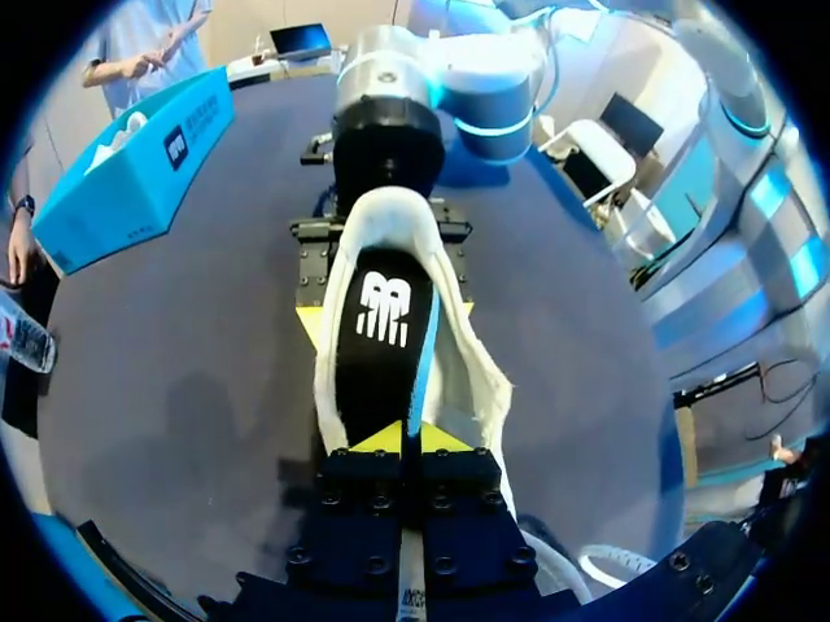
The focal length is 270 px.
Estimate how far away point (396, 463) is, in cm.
8.4
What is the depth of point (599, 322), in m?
0.28
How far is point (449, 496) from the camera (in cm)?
6.9
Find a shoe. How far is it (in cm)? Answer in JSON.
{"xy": [402, 355], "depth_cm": 14.8}
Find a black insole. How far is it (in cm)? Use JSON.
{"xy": [384, 323], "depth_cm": 15.5}
